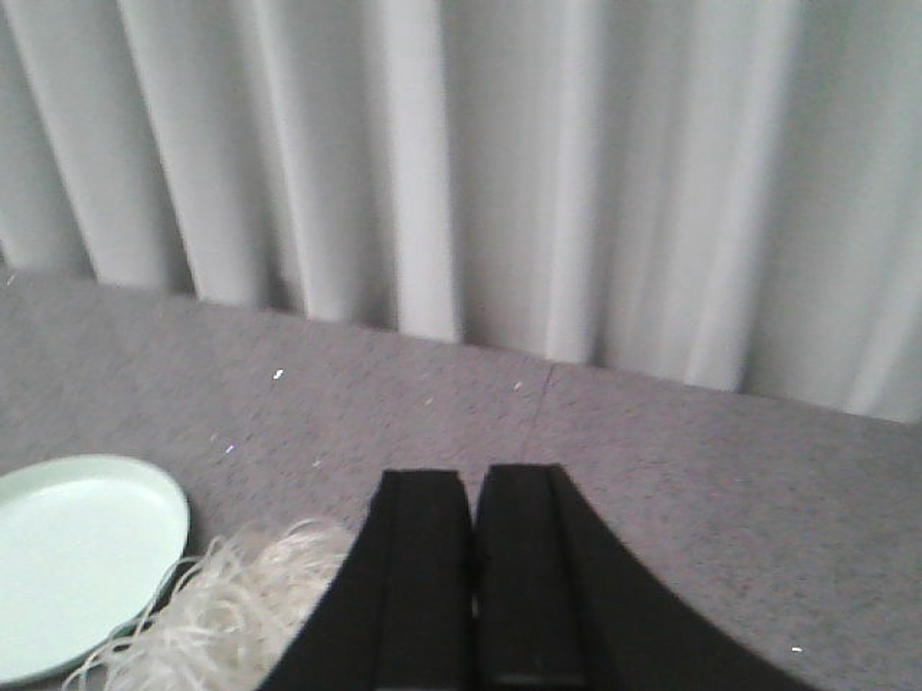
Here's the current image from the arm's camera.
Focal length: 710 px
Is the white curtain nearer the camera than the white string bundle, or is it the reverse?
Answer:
the white string bundle
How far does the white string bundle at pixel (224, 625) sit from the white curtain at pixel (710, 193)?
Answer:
47.7 centimeters
